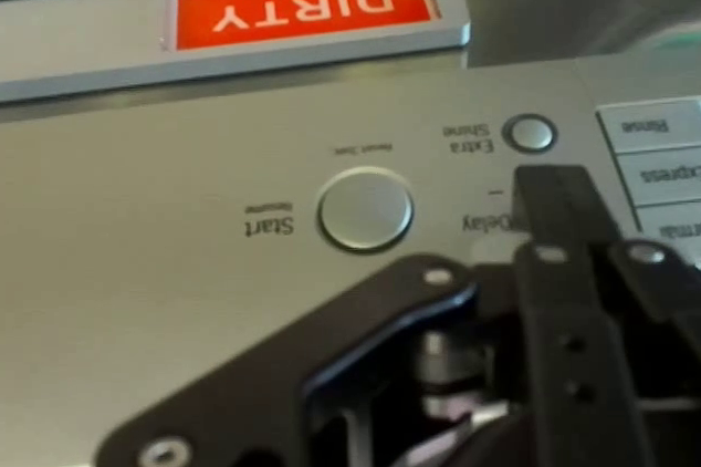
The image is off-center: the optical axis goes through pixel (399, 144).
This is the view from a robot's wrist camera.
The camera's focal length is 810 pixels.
Question: If the camera's axes are x right, y down, z forward, what are the coordinates of the red DIRTY sign relative to the camera, in inches?
Answer: -1.1, -1.7, 9.7

